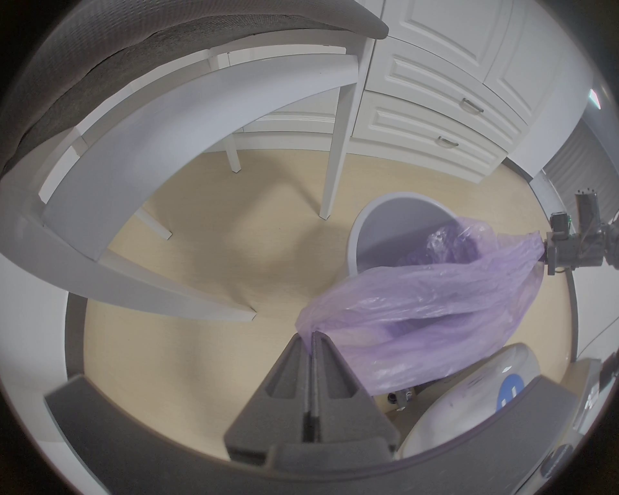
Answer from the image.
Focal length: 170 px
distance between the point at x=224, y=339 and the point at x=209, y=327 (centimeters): 4.8
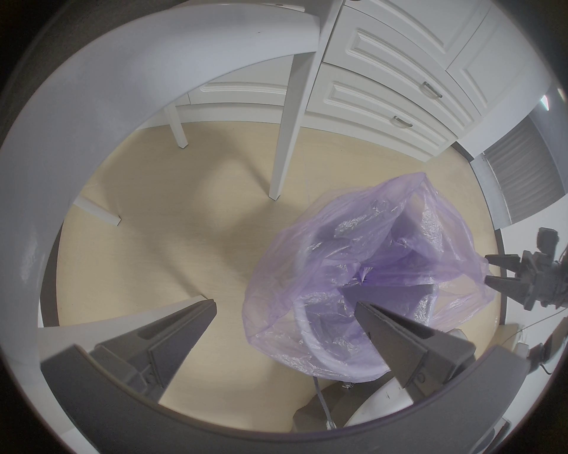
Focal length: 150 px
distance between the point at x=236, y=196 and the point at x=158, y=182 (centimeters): 26.3
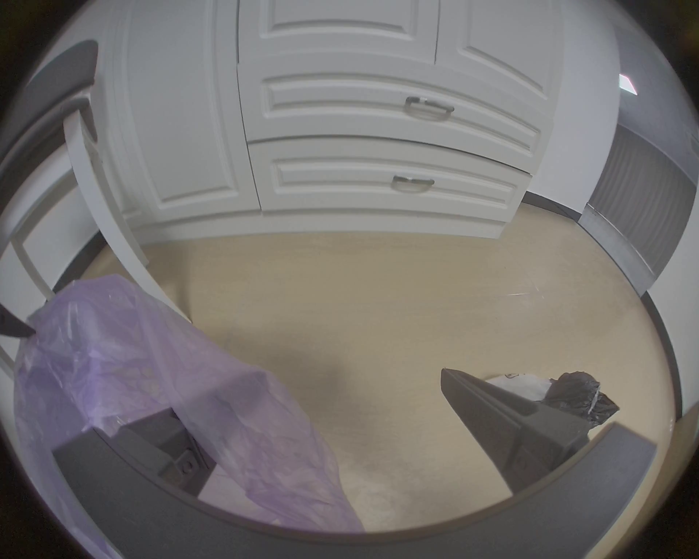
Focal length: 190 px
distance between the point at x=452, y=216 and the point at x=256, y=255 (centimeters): 58.0
